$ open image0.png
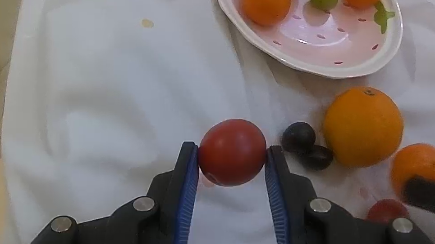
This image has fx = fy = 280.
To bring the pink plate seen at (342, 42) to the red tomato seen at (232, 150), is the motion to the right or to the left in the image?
Left
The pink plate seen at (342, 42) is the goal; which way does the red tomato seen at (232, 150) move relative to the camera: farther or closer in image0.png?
Farther
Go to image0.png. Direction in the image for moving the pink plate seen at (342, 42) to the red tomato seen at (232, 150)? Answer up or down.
Down
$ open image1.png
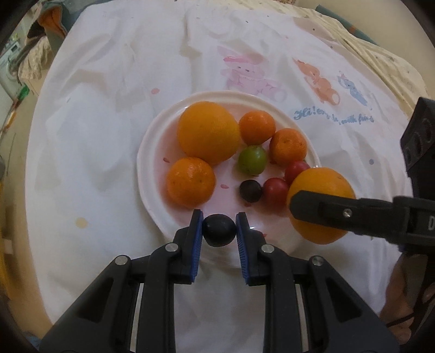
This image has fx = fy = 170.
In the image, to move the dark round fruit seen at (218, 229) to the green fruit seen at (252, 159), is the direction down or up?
Up
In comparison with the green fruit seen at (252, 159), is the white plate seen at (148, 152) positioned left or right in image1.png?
Left
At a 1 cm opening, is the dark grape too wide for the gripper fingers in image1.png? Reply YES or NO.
YES
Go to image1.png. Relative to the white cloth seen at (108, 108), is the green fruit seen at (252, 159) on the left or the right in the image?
Right
